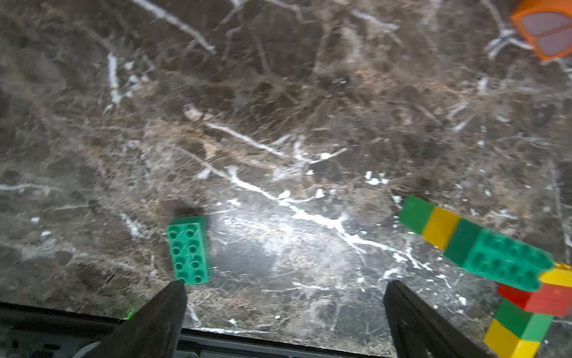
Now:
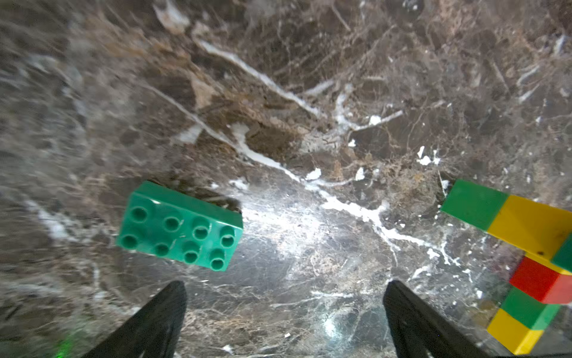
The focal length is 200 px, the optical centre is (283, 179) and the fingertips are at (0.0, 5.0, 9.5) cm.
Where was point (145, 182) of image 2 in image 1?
[179, 203]
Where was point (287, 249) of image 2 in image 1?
[270, 248]
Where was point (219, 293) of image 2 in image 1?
[225, 277]
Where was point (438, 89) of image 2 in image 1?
[373, 130]
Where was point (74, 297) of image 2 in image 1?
[140, 272]
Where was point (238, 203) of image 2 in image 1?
[234, 215]
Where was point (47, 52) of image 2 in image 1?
[135, 138]
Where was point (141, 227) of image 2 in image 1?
[173, 242]
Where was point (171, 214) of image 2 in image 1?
[190, 228]
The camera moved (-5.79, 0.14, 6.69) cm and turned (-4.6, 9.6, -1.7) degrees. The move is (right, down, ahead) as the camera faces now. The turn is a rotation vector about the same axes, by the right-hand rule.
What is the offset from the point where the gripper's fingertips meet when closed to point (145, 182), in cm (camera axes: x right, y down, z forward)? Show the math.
Same point in image 1: (179, 203)
Lens distortion: small
Corrected for the turn = (179, 203) rotated by (4.6, -9.6, 1.7) degrees = (132, 185)
Shift in x = 132 - 145 = -13 px
Pixels from centre = 132 - 283 = -151 px
Depth = (focal length * move right - pixels from centre * move ahead) / shift = (200 * (-5.79) - (-151) * 6.69) / (-13) = (-1158 - (-1010.19)) / (-13) = -147.81 / (-13) = 11.4 cm
Right of the camera = (x - centre x) * depth / focal length = (145 - 283) * 11.4 / 200 = -7.9 cm
Down from the camera = (y - centre y) * depth / focal length = (182 - 179) * 11.4 / 200 = 0.2 cm
From the fingertips = (right, down, depth) - fingertips = (-7.9, 0.2, 11.4) - (0.0, 5.0, 9.5) = (-7.9, -4.8, 1.9) cm
Between the fingers? no
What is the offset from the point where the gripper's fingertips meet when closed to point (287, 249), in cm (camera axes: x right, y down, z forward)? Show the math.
Same point in image 1: (270, 248)
Lens distortion: small
Corrected for the turn = (270, 248) rotated by (4.6, -9.6, 1.7) degrees = (235, 231)
Shift in x = 235 - 287 = -52 px
Pixels from centre = 235 - 283 = -48 px
Depth = (focal length * move right - pixels from centre * move ahead) / shift = (200 * (-5.79) - (-48) * 6.69) / (-52) = (-1158 - (-321.12)) / (-52) = -836.88 / (-52) = 16.1 cm
Right of the camera: about 0.3 cm
Down from the camera: about 5.3 cm
From the fingertips = (right, down, depth) - fingertips = (0.3, 5.3, 16.1) - (0.0, 5.0, 9.5) = (0.3, 0.3, 6.6) cm
Between the fingers? no
